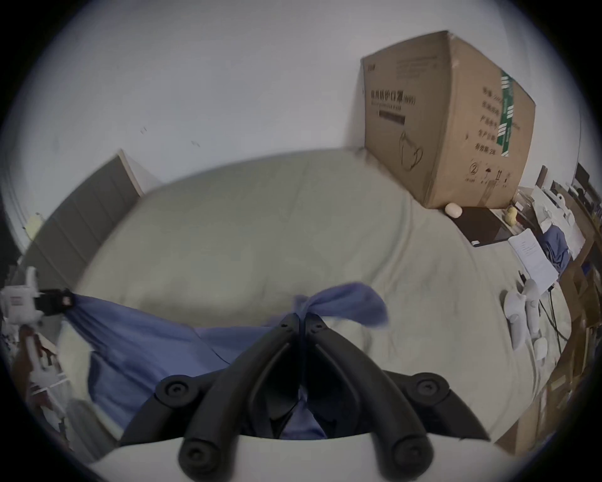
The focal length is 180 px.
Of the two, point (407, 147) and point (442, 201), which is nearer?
point (442, 201)

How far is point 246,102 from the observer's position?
2.202 feet

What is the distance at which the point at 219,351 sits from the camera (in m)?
0.222

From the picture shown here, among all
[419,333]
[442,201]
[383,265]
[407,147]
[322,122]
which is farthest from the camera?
[322,122]

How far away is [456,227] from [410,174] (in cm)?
22.2

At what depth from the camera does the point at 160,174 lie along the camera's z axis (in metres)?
0.869

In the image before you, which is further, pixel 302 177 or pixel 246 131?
pixel 246 131

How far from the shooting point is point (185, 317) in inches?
10.74

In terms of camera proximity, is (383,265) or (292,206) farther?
(292,206)

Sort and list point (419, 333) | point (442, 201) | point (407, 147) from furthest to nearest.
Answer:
point (407, 147), point (442, 201), point (419, 333)

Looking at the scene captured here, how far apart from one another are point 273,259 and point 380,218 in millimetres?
269

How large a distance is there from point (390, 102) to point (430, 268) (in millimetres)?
591

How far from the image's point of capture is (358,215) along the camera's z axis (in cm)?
41.9

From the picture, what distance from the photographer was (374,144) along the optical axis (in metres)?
0.713

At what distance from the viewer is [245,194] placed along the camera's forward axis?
562mm

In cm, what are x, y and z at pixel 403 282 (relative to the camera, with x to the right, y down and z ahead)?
(18.1, 7.3, 27.8)

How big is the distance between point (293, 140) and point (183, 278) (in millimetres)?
812

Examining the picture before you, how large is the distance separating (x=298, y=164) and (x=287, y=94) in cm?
38.4

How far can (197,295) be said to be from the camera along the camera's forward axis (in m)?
0.307

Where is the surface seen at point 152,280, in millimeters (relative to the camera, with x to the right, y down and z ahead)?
(-375, 97, 342)

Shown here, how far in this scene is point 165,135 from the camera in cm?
70.5

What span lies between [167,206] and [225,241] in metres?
0.463

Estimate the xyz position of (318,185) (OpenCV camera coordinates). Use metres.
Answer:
(0.056, -0.177, 0.545)
